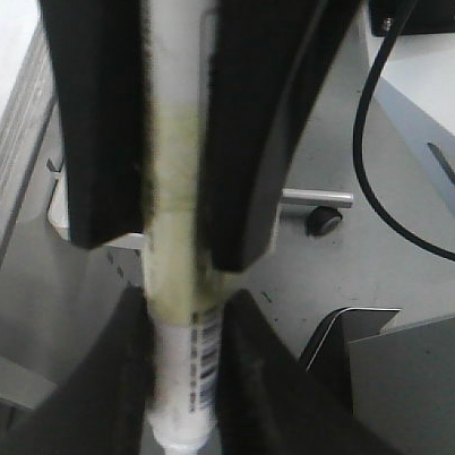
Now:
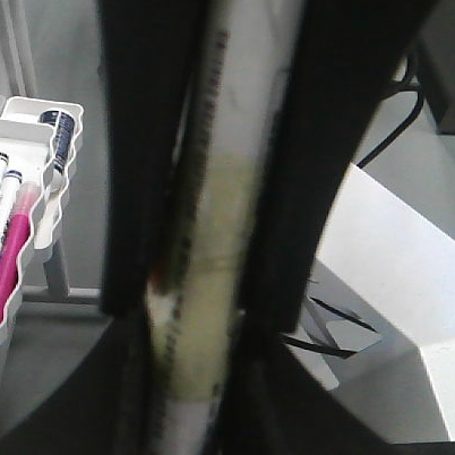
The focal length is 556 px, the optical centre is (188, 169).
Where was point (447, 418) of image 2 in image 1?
out of view
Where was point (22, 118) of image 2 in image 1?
hidden
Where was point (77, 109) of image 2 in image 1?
hidden
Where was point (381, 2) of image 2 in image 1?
moved
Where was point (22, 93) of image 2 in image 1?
out of view
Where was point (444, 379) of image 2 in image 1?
out of view
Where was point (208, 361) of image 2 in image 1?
moved
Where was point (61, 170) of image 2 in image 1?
hidden
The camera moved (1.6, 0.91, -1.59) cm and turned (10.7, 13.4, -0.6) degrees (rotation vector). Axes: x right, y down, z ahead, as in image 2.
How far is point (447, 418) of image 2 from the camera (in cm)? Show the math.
Match in image 1: out of view, so can't triangulate
Depth ≈ 42.3 cm
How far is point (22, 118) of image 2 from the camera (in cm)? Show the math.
Match in image 1: hidden, so can't triangulate
Depth ≈ 63.0 cm
